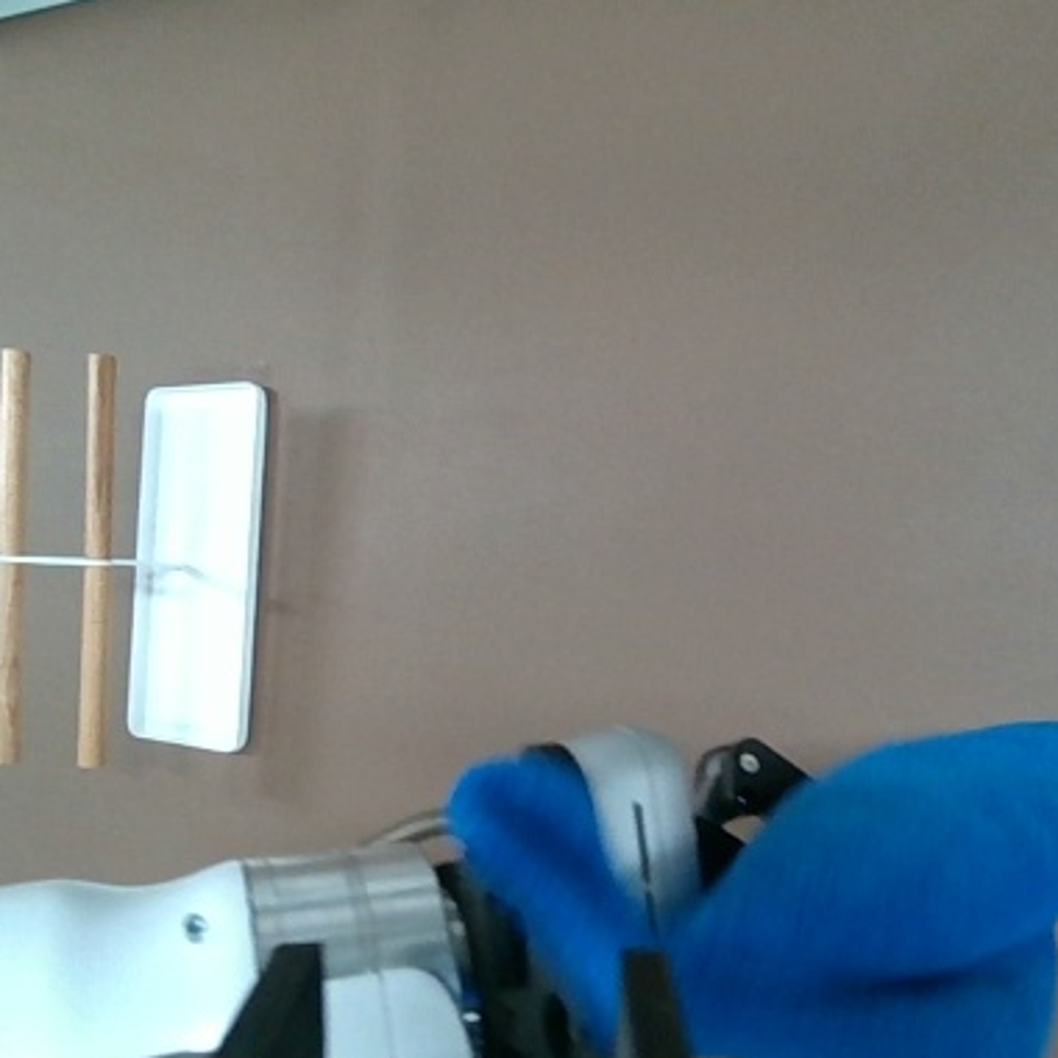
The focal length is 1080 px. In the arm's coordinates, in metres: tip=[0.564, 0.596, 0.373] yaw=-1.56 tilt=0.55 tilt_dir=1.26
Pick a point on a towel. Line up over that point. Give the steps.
Towel: pixel (928, 892)
Going straight down, the gripper lands at: (693, 896)
Gap right in the image ≈ 0.049 m
Gap up in the image ≈ 0.003 m
Image right, in the arm's axes = (cos(yaw), sin(yaw)) = (cos(-1.56), sin(-1.56)) = (0.011, -1.000)
Image up, in the arm's axes = (-sin(yaw), cos(yaw)) = (1.000, 0.011)
Move = gap right · image right + gap up · image up = 0.049 · (0.011, -1.000) + 0.003 · (1.000, 0.011) = (0.004, -0.049) m
Goal = tip + move = (0.564, 0.596) + (0.004, -0.049) = (0.568, 0.547) m
Distance to move = √(0.004² + (-0.049)²) = 0.049 m
Lined up already (within 0.02 m)? 0.049 ≥ 0.02, so no
